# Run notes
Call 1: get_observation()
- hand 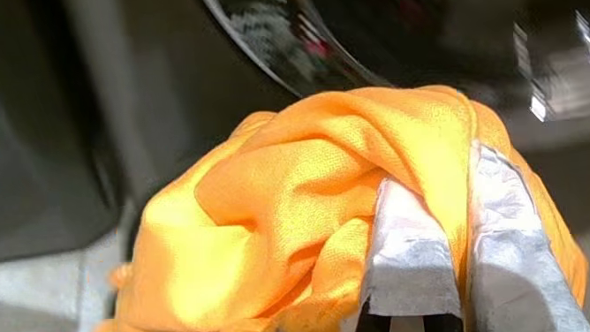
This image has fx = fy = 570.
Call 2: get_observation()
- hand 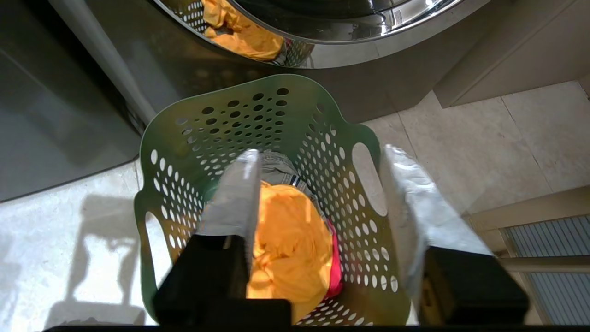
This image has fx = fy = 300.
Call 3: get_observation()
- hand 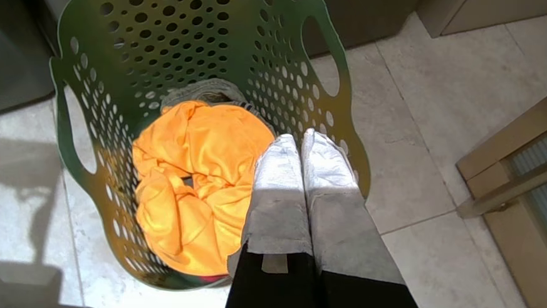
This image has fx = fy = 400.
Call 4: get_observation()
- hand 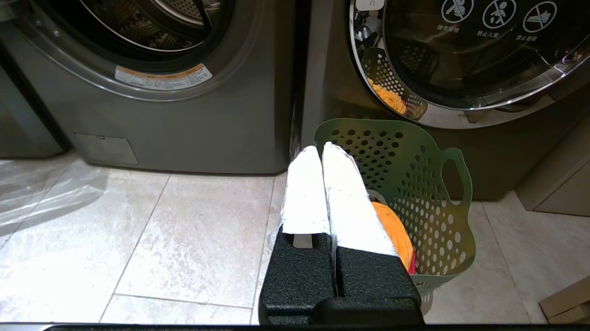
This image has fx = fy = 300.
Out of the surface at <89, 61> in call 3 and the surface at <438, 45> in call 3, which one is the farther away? The surface at <438, 45> in call 3
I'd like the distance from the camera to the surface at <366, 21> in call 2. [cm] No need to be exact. 42 cm
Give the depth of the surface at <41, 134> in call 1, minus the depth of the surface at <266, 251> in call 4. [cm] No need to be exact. -22 cm
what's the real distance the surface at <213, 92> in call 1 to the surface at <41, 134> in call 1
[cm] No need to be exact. 19 cm
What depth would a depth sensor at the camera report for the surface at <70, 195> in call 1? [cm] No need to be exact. 68 cm
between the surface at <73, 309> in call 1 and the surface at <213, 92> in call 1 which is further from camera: The surface at <73, 309> in call 1
